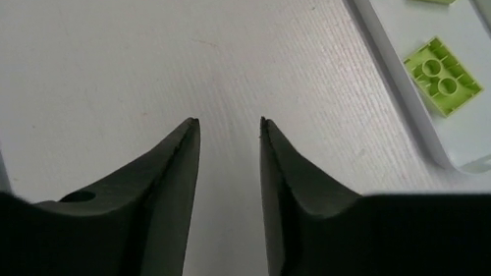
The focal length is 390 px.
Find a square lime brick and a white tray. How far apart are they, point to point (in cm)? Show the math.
Square lime brick: pixel (445, 83), depth ≈ 26.4 cm
White tray: pixel (488, 27), depth ≈ 27.7 cm
Difference across the image ≈ 5.6 cm
Depth difference = 27.7 - 26.4 = 1.3 cm
Total distance = √(difference across the image² + depth difference²) = √(5.6² + 1.3²) = 5.7 cm
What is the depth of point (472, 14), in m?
0.280
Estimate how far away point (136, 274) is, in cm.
6.7
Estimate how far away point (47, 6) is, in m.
0.340
